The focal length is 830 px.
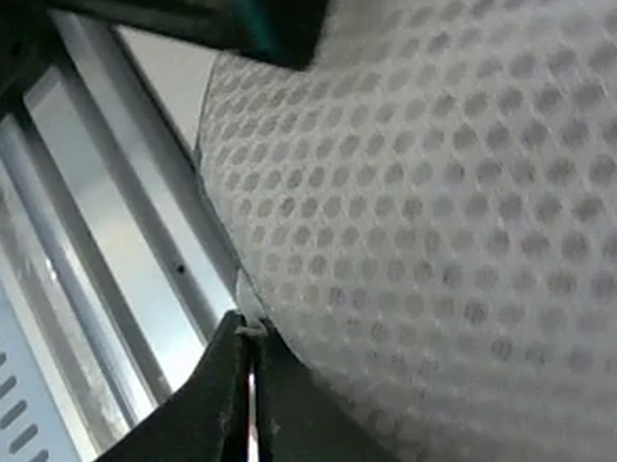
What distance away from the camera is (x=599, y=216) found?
0.352 feet

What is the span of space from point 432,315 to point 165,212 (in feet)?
0.620

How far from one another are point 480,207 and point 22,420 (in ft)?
0.839

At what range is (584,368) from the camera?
0.358ft

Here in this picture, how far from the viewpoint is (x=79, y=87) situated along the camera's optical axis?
326mm

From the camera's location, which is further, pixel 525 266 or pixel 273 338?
pixel 273 338

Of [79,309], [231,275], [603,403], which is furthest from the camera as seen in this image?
[79,309]

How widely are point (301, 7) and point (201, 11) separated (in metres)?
0.012

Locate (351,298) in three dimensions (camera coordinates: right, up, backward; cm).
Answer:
(0.7, -1.1, -13.0)

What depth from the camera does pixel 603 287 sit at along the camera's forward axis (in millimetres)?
107

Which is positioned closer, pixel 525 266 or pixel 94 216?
pixel 525 266

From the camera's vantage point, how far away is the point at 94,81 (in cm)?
31.9

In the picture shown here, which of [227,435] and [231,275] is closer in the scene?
[227,435]

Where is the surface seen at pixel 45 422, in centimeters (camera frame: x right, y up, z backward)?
(-10.1, -7.4, -31.2)

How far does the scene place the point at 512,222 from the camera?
114 millimetres

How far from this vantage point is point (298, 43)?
10.0 cm

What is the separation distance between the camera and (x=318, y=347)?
0.135m

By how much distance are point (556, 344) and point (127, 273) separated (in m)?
0.214

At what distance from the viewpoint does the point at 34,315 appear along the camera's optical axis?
320mm

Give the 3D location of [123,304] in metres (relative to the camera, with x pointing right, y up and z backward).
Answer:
(-0.068, -0.027, -0.300)

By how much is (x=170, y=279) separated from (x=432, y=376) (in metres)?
0.182

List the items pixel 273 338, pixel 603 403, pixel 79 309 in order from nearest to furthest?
pixel 603 403, pixel 273 338, pixel 79 309
